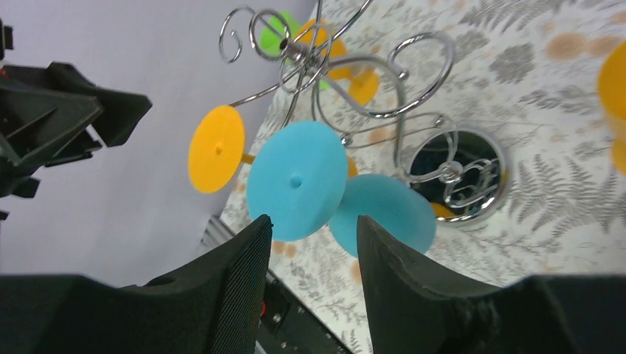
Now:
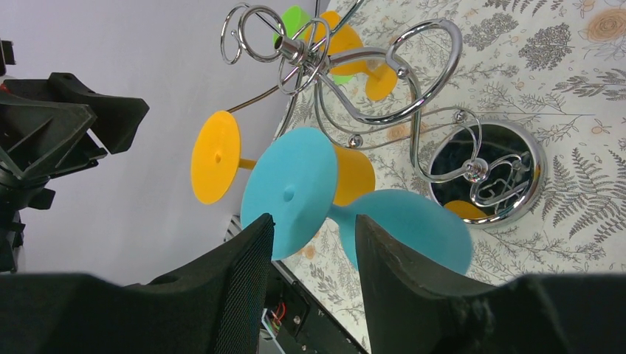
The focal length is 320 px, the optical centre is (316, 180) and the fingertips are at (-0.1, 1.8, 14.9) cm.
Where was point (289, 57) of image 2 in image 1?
[293, 58]
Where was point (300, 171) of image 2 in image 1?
[306, 160]
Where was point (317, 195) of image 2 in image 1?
[327, 183]
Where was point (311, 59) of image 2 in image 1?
[313, 61]
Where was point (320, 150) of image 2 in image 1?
[327, 142]
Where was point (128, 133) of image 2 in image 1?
[128, 127]
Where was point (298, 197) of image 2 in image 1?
[306, 185]
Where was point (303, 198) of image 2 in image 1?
[312, 186]
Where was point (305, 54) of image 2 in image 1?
[308, 56]
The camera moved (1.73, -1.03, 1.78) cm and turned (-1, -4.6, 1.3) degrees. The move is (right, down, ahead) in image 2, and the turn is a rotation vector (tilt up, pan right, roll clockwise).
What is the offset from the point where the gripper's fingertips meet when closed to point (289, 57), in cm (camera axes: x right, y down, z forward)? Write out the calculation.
Same point in image 1: (293, 58)
Lens distortion: small
Without the rotation = (293, 58) rotated by (1, 4.6, -1.3) degrees = (316, 52)
Disparity in x = 316 - 289 = 27 px
Pixels from centre = 316 - 316 = 0 px
Depth = (focal length · move right - pixels from centre · move ahead) / disparity = (320 · 1.73 - 0 · 1.78) / 27 = (553.6 - 0) / 27 = 553.6 / 27 = 20.5 cm
Right of the camera = (x - centre x) · depth / focal length = (289 - 316) · 20.5 / 320 = -1.7 cm
Down from the camera = (y - centre y) · depth / focal length = (57 - 180) · 20.5 / 320 = -7.9 cm
Offset = (right, down, depth) - fingertips = (-1.7, -7.9, 20.5) - (-0.1, 1.8, 14.9) = (-1.6, -9.7, 5.6) cm
Between the fingers? no
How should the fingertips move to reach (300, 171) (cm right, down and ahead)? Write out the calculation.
Same point in image 1: (306, 160)
Lens distortion: small
Without the rotation = (306, 160) rotated by (1, 4.6, -1.3) degrees = (331, 154)
Disparity in x = 331 - 300 = 31 px
Pixels from centre = 331 - 316 = 15 px
Depth = (focal length · move right - pixels from centre · move ahead) / disparity = (320 · 1.73 - 15 · 1.78) / 31 = (553.6 - 26.7) / 31 = 526.9 / 31 = 17.0 cm
Right of the camera = (x - centre x) · depth / focal length = (300 - 316) · 17.0 / 320 = -0.8 cm
Down from the camera = (y - centre y) · depth / focal length = (171 - 180) · 17.0 / 320 = -0.5 cm
Offset = (right, down, depth) - fingertips = (-0.8, -0.5, 17.0) - (-0.1, 1.8, 14.9) = (-0.7, -2.3, 2.1) cm
Between the fingers? no
